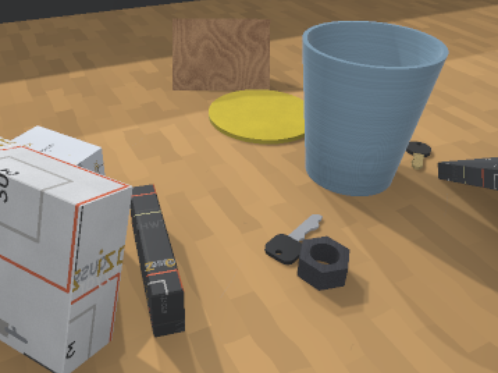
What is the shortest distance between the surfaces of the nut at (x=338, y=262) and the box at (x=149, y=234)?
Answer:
6.8 centimeters.
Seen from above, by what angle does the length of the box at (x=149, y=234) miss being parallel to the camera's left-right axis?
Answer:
71°.
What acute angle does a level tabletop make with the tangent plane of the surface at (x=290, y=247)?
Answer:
0°.
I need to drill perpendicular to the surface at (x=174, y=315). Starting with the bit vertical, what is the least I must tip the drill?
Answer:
90°.
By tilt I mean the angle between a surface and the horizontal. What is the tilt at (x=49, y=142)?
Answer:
0°.
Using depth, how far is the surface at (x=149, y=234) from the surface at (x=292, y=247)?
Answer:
8.7 centimeters.
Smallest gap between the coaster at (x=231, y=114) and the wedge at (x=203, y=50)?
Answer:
0.6 centimeters.
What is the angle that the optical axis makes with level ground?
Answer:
36°.
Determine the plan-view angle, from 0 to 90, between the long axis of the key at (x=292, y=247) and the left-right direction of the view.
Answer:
52°.
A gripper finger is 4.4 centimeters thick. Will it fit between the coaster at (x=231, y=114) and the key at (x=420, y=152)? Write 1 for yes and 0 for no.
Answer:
1
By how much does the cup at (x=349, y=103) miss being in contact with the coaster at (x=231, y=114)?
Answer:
2.2 centimeters.
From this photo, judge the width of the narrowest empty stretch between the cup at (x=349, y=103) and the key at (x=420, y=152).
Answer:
1.8 centimeters.
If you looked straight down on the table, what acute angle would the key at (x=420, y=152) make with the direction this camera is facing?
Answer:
7°.
